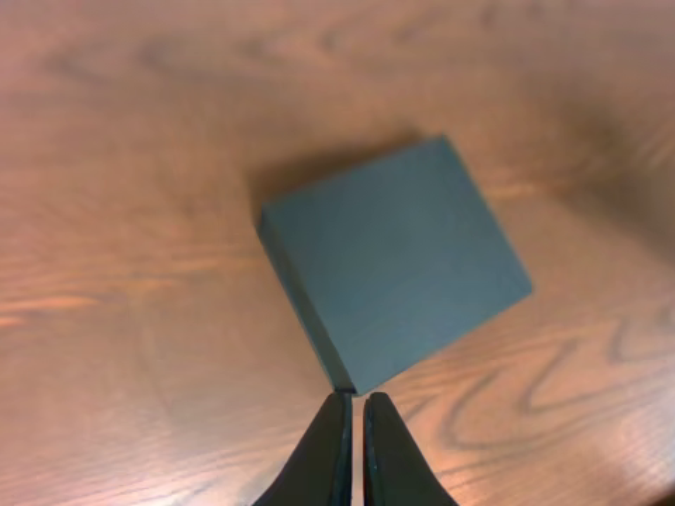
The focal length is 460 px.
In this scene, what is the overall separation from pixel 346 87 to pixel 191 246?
0.858ft

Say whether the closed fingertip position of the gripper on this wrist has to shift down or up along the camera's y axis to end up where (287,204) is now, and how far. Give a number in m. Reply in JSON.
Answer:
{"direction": "up", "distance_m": 0.076}

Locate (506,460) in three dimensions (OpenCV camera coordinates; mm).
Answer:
(177, 217, 468)

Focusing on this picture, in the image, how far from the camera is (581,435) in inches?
19.42

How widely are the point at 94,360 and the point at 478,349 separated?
1.243 ft

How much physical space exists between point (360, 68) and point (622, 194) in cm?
38.7

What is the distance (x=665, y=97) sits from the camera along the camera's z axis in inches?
26.39

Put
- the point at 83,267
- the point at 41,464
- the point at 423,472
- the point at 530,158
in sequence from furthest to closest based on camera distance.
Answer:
1. the point at 530,158
2. the point at 83,267
3. the point at 41,464
4. the point at 423,472

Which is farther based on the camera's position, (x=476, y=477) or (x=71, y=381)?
(x=476, y=477)

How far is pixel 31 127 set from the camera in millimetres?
452

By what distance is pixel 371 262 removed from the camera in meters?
0.40

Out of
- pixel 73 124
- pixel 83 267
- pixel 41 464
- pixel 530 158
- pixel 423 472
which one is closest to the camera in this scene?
pixel 423 472

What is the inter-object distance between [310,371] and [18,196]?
0.32m

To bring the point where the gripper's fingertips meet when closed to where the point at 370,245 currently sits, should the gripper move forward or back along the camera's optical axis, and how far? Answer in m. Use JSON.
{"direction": "forward", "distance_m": 0.311}

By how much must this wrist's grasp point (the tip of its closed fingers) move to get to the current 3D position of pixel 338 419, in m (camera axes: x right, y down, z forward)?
(-0.003, -0.005, -0.017)

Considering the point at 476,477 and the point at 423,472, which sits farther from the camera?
the point at 476,477

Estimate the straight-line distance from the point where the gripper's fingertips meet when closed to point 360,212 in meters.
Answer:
0.33

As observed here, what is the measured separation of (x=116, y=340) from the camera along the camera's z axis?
0.42 metres

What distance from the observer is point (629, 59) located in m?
0.67

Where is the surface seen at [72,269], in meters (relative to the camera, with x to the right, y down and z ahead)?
(-0.243, 0.015, 0.426)

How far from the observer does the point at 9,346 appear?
399 mm

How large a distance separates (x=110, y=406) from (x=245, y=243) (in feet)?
0.62

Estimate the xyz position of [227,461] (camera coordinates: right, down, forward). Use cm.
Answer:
(-9.9, 18.8, 41.2)

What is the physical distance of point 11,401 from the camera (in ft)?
1.28

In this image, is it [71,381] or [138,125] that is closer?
[71,381]

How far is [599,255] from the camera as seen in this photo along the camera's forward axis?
56.3 cm

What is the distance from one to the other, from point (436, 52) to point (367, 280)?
0.36m
